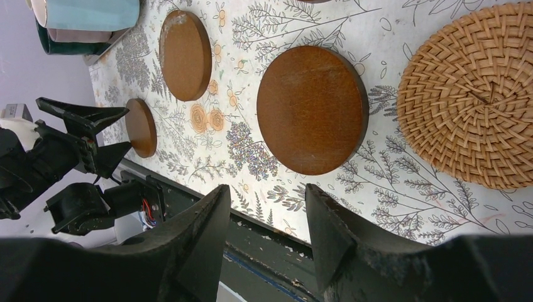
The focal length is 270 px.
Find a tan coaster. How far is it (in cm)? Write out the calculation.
Location: (312, 103)
Opposite edges: (312, 46), (312, 174)
Span in pixels = 174 − 46 = 128 px
Physical span ≈ 10.5 cm
Distance from the camera = focal length × physical span ÷ span in pixels = 270 × 10.5 ÷ 128 = 22.1 cm
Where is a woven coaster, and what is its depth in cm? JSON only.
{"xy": [465, 94], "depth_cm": 15.5}
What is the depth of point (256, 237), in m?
0.34
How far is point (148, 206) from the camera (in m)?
0.54
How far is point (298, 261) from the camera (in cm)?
29.2
